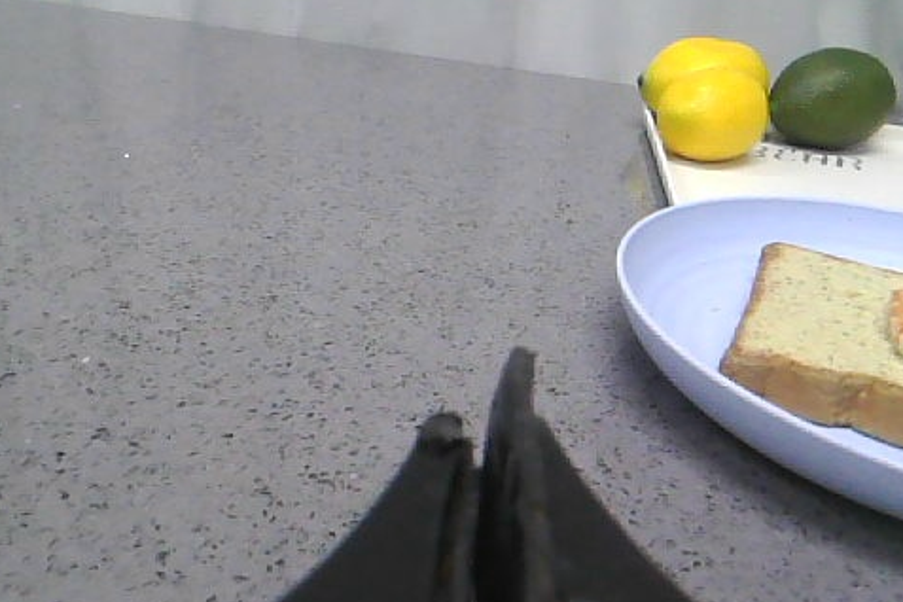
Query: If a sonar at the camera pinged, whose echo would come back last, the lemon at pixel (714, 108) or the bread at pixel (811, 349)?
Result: the lemon
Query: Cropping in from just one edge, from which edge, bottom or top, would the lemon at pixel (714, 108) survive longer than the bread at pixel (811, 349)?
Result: bottom
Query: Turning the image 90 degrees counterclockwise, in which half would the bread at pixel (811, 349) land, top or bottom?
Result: top
